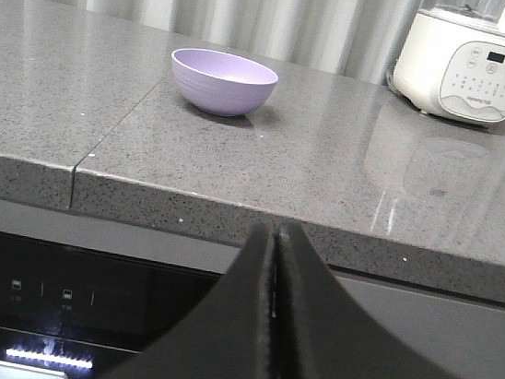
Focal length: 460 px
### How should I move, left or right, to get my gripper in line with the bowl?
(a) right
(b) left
b

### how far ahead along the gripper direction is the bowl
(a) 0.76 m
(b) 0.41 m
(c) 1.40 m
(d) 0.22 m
b

